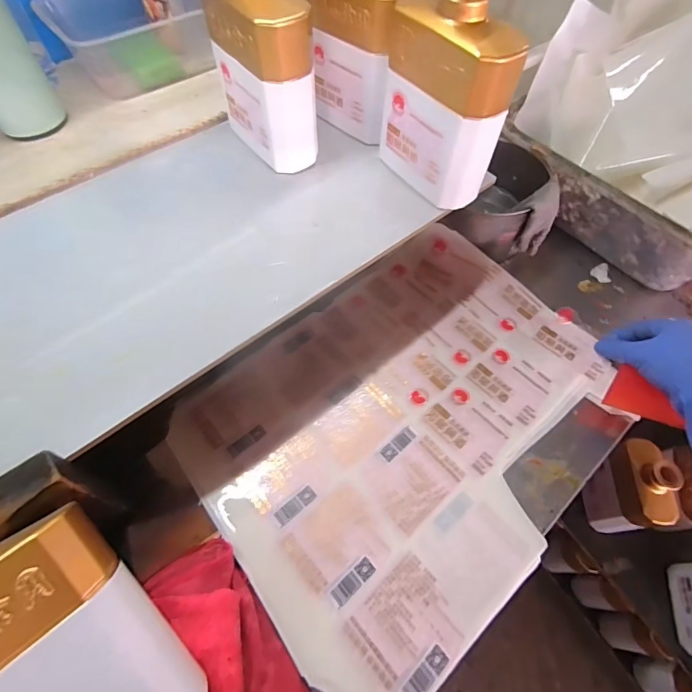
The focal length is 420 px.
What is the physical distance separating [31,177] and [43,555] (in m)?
0.329

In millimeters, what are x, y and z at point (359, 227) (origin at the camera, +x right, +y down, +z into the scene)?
(14, -127, 437)

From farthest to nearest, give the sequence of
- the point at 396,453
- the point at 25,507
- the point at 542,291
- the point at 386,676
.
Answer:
the point at 542,291 > the point at 396,453 > the point at 386,676 > the point at 25,507

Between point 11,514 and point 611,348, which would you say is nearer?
point 11,514

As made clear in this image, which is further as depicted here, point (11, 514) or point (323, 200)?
point (323, 200)

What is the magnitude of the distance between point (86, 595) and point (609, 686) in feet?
3.300

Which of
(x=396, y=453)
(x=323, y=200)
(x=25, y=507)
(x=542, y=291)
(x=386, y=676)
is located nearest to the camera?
(x=25, y=507)

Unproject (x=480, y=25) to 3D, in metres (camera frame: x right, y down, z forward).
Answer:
(0.095, -0.227, 0.280)

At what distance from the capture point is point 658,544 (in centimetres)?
66.5

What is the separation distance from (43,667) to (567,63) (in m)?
0.737

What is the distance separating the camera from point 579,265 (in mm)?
506

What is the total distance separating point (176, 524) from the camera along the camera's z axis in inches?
13.67

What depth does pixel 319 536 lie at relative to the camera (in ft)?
1.175

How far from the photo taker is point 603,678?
837 millimetres

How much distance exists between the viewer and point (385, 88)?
35.6cm

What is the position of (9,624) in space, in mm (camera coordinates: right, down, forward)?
(-163, 134, 211)

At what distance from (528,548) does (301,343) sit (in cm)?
27.4

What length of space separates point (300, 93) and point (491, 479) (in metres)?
0.373

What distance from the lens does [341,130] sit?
42.0cm

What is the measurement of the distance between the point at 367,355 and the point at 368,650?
244 millimetres

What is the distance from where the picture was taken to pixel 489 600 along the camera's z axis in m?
0.338

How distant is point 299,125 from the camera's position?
36.3cm
